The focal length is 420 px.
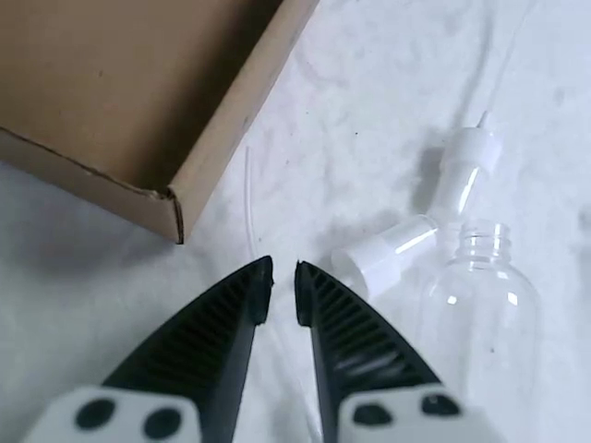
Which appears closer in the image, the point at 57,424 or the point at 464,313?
the point at 57,424

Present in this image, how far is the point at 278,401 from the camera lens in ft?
0.52

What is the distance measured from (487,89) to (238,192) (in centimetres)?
15.9

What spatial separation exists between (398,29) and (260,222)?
144mm

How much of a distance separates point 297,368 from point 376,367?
8.0cm

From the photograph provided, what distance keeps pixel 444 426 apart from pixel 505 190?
0.18 m

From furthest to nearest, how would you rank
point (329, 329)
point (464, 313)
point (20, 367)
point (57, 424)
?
1. point (464, 313)
2. point (20, 367)
3. point (329, 329)
4. point (57, 424)

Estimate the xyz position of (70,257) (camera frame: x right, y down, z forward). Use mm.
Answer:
(-88, 13, 159)

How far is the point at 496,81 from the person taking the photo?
245 millimetres

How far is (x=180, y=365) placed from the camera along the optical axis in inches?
3.57

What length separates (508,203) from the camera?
21.8 centimetres

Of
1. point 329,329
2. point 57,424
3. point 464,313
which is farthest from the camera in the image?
point 464,313

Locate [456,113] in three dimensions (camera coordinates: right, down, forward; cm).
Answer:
(8.4, -5.9, 22.9)

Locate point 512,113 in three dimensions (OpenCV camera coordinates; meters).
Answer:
(0.120, -0.063, 0.240)

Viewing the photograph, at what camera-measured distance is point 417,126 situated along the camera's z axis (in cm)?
22.0

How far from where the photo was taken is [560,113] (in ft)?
0.82

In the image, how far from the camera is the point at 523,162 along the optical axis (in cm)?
23.0

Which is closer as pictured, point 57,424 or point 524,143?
point 57,424

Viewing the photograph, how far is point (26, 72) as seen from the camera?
0.573ft

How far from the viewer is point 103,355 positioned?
15.1 cm

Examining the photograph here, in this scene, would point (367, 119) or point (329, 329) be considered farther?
point (367, 119)

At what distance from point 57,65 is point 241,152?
3.38 inches

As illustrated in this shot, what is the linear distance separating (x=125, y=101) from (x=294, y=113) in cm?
7.6
